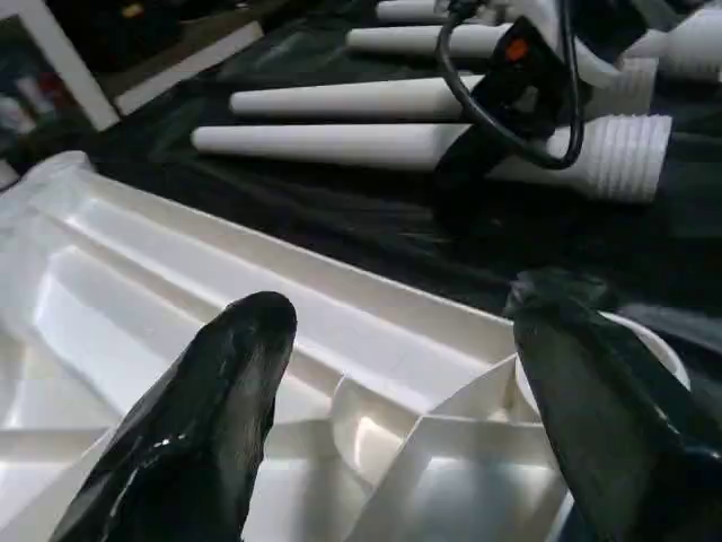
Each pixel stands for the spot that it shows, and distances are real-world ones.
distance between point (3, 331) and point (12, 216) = 0.10 meters
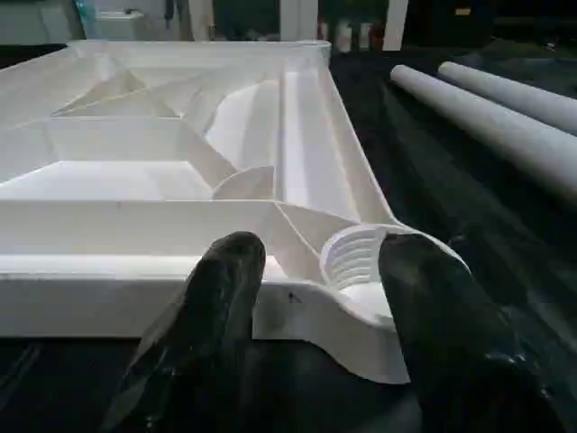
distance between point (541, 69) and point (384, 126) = 0.30 meters
